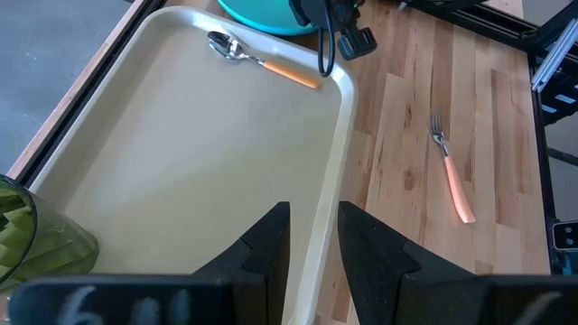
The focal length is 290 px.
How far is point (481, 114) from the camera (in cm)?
55.7
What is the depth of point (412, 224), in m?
0.438
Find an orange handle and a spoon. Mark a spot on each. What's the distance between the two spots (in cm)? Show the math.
Orange handle: pixel (461, 199), depth ≈ 46.2 cm
Spoon: pixel (223, 43), depth ≈ 45.8 cm
Gap in the image plane ≈ 45.0 cm
Depth gap = 46.2 - 45.8 = 0.4 cm
Total distance = √(gap in the image plane² + depth gap²) = √(45.0² + 0.4²) = 45.0 cm
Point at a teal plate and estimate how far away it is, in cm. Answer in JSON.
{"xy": [265, 14], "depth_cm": 52.0}
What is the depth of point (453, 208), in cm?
46.4
